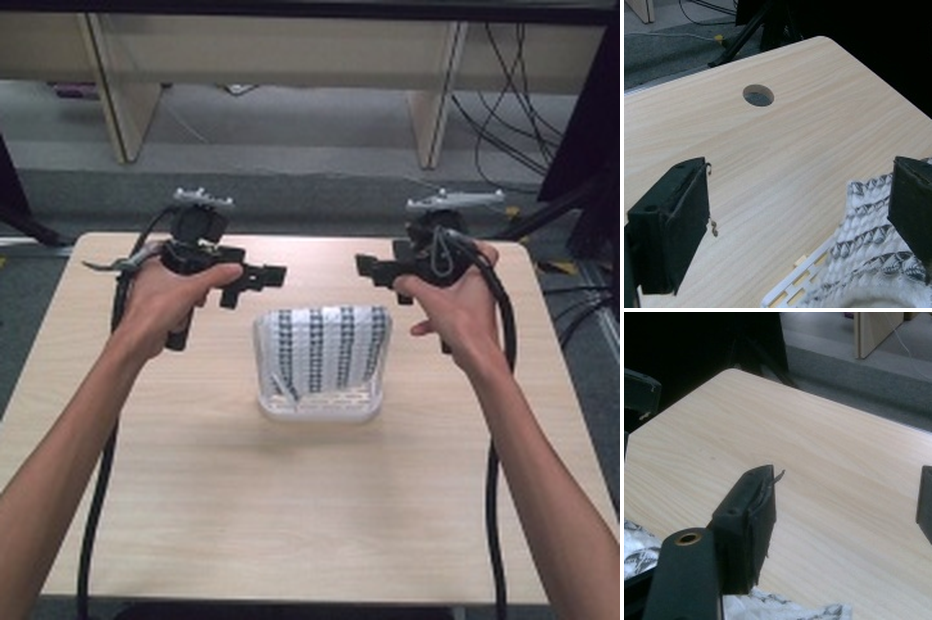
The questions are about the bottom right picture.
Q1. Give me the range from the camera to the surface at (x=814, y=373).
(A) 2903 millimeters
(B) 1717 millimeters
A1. B

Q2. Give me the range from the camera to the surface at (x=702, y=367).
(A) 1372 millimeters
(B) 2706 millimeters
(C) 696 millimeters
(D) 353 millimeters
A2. A

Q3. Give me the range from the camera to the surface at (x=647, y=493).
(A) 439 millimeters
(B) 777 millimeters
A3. A

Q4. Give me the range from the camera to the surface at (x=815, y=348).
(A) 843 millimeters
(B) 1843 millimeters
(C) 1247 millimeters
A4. B

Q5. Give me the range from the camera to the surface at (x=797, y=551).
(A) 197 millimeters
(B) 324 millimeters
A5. B

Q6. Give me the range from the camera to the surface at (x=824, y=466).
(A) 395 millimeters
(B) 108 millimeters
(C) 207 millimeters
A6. A

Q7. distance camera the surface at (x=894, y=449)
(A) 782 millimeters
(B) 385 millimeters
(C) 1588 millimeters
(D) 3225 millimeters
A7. B

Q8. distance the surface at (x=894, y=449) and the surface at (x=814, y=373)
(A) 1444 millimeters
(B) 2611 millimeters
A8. A

